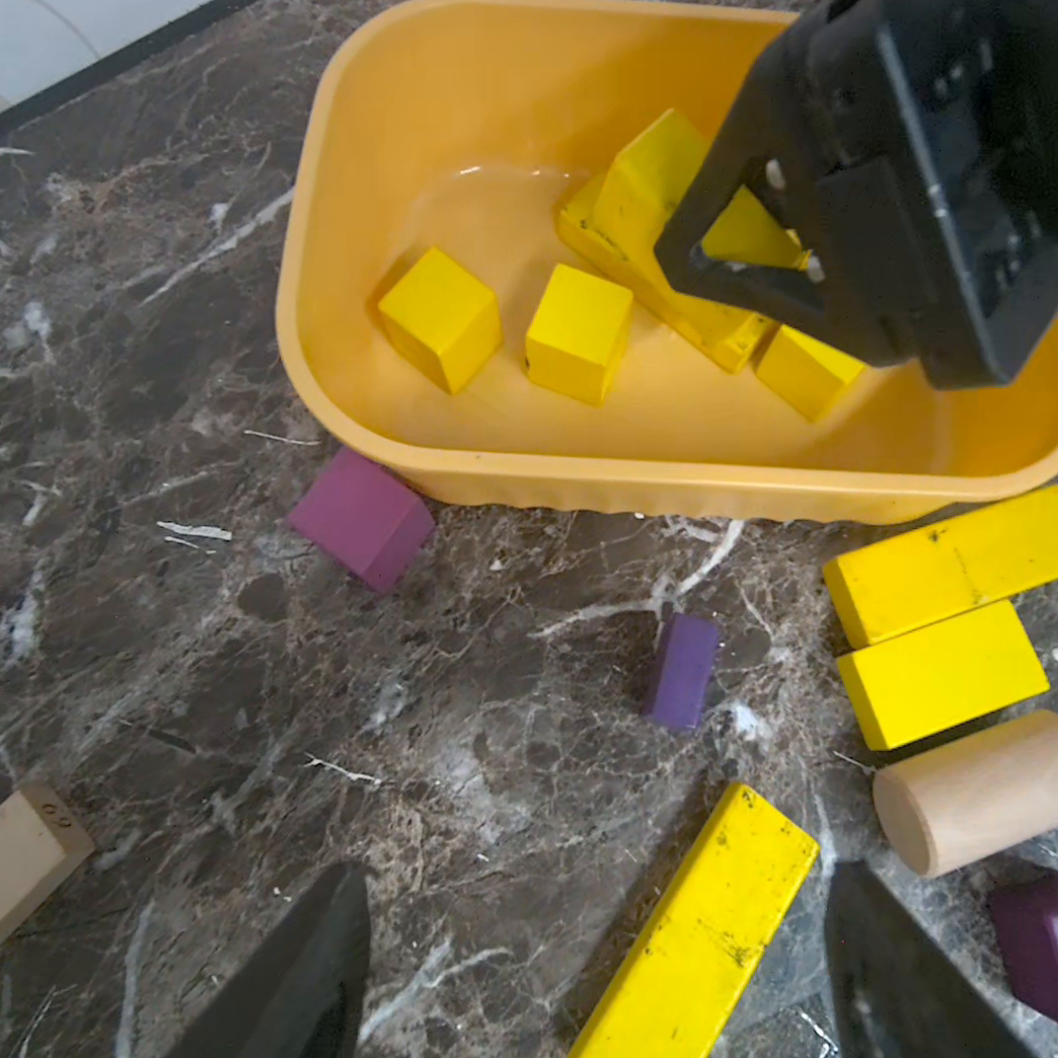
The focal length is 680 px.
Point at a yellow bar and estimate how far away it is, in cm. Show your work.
Position in the image: (641, 1048)
Edge pixels: (641, 932), (743, 991)
Span in the image = √((743 - 641)² + (991 - 932)²) = 118 px
Physical span ≈ 3.2 cm
Distance = focal length · physical span / span in the image = 680 · 3.2 / 118 = 18.4 cm
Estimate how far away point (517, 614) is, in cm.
23.7
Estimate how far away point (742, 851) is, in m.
0.20
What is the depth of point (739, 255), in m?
0.20
